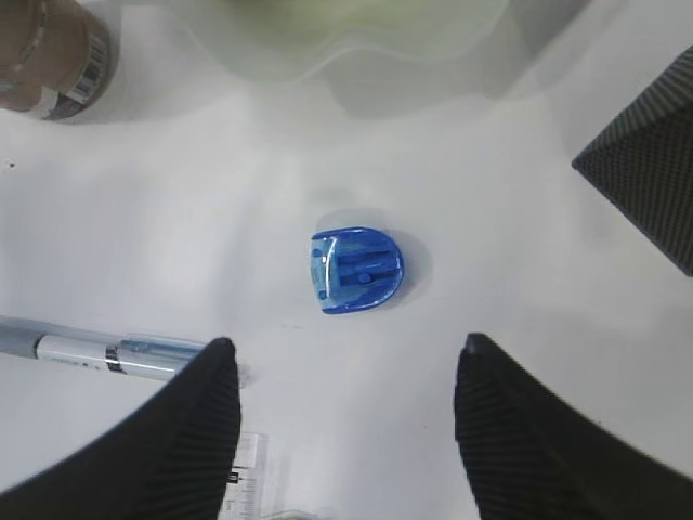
**Question:** How far off is the spot at pixel (585, 307) from whoever took this picture?
**Answer:** 236 millimeters.

**Question:** What depth would a depth sensor at the camera report for the spot at pixel (51, 158)?
**Answer:** 258 millimeters.

**Question:** In this picture, how far from the camera is the spot at pixel (497, 82)?
**Answer:** 244 millimeters.

**Question:** Is it the case that the spot at pixel (203, 66) lies farther from the camera than the spot at pixel (125, 450)? True or false?
**Answer:** True.

**Question:** Give an estimate of the distance between the spot at pixel (497, 24) and the spot at pixel (203, 68).
**Answer:** 139 millimeters.

**Question:** How far off is the spot at pixel (203, 68) from whoever took this picture?
**Answer:** 254 millimeters.

